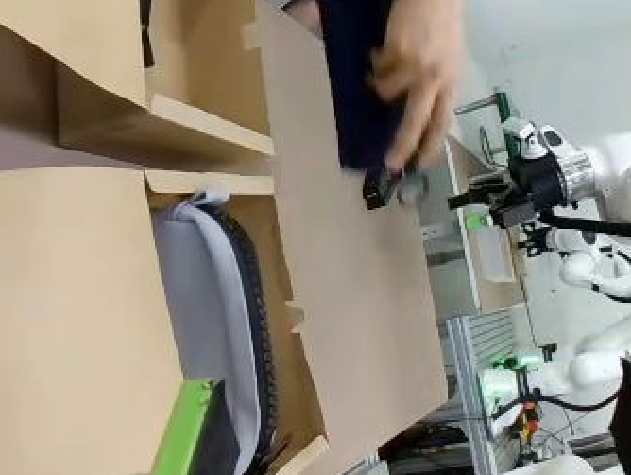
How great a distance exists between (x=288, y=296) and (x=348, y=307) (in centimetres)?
31.4

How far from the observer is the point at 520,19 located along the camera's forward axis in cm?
307.8

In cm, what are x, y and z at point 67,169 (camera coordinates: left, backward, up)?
(13.9, -36.6, 3.7)

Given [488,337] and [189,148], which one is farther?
[488,337]

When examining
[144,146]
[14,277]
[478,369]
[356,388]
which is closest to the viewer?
[14,277]

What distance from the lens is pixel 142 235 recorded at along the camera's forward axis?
1.368ft

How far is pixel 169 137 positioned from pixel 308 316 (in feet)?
1.134

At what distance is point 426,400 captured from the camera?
110.8 cm

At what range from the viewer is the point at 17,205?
33.5 centimetres

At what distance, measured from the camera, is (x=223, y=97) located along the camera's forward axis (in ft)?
2.045

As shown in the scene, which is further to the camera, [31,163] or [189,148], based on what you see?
[189,148]

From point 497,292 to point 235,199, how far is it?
74.95 inches

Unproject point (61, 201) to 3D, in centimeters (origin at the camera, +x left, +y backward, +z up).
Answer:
(13.9, -35.7, 1.8)

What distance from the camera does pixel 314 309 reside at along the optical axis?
80.7 cm

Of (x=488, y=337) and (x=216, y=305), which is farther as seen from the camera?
(x=488, y=337)

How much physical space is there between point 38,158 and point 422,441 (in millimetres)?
2122

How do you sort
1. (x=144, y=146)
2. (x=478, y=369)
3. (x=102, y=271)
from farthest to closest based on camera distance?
(x=478, y=369) > (x=144, y=146) > (x=102, y=271)

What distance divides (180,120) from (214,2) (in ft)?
0.733

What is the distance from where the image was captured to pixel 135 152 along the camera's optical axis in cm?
53.1

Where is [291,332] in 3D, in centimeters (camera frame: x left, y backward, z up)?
(2.1, -59.4, -8.2)

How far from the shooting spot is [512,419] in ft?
7.482

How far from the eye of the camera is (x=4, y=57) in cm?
43.5

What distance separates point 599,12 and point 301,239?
2803 mm
